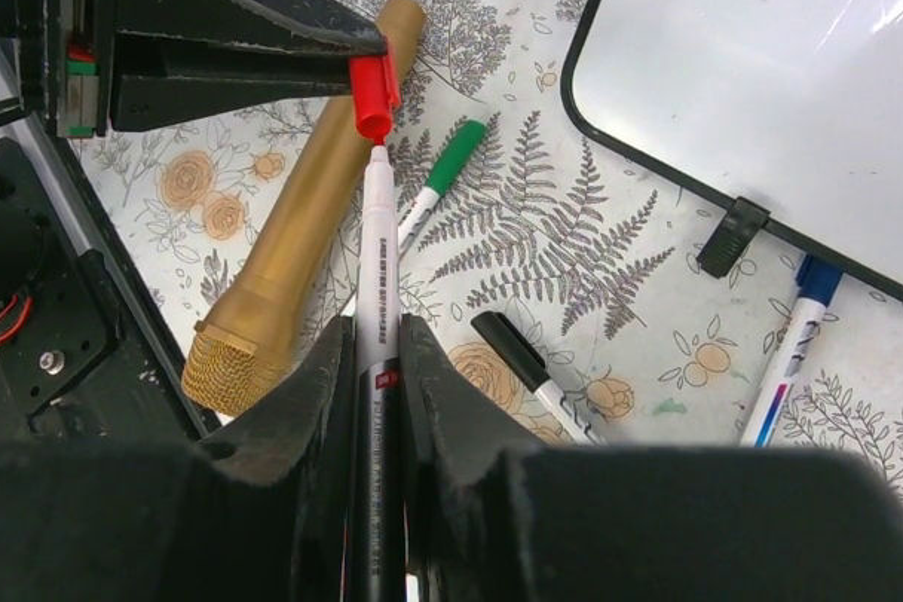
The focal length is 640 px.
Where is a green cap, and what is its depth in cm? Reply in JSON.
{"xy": [464, 141], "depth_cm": 32.2}
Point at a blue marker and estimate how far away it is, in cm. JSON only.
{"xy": [817, 278], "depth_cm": 24.9}
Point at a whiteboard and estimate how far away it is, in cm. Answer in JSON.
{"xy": [792, 37], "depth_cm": 22.3}
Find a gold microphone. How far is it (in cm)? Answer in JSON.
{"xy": [245, 333], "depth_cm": 28.9}
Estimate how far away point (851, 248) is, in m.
0.232
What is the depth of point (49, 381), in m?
0.365
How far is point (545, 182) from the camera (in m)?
0.311
